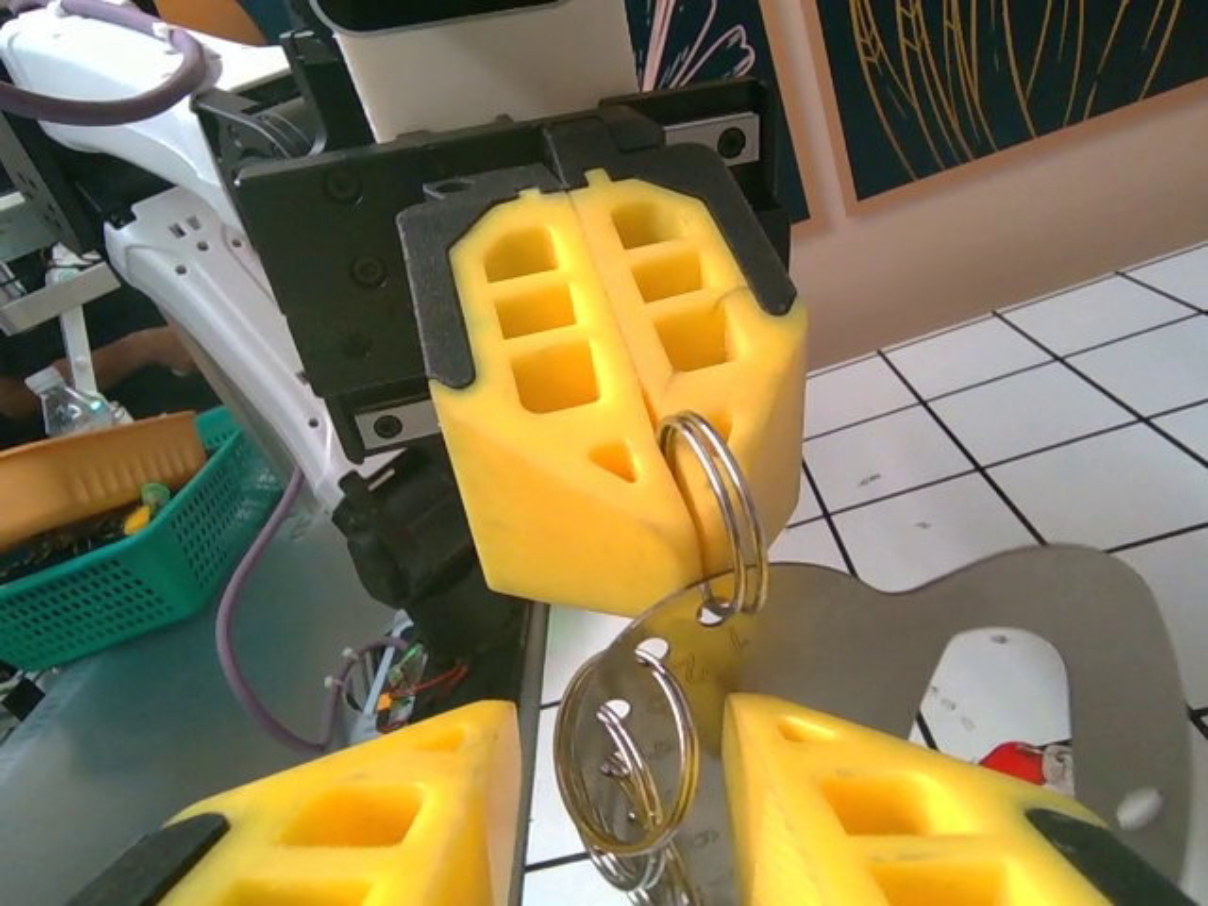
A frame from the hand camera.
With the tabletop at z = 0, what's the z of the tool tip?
I'd estimate 23.9cm.
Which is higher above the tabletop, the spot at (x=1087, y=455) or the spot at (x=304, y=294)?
It's the spot at (x=304, y=294).
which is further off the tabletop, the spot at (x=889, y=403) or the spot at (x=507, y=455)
The spot at (x=507, y=455) is higher.
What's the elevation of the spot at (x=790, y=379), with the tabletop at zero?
It's 26.6cm up.
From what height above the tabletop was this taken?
The camera is at 31.0cm.
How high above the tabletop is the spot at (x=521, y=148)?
Its height is 30.0cm.
